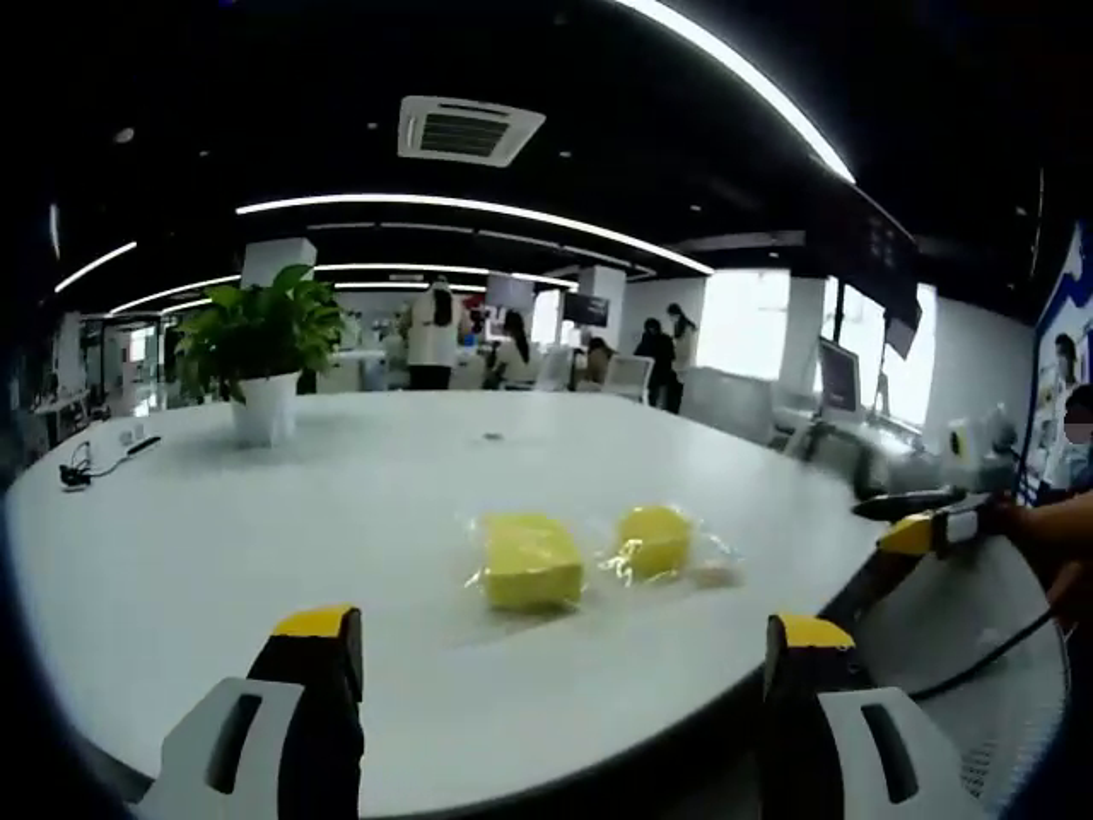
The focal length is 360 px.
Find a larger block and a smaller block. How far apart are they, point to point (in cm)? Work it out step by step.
Larger block: pixel (531, 561), depth ≈ 25.3 cm
Smaller block: pixel (654, 538), depth ≈ 31.0 cm
Gap in the image plane ≈ 10.4 cm
Depth gap = 31.0 - 25.3 = 5.7 cm
Total distance = sqrt(gap in the image plane^2 + depth gap^2) = sqrt(10.4^2 + 5.7^2) = 11.9 cm
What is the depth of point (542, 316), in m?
6.303
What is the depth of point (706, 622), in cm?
25.4
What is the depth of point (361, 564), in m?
0.272
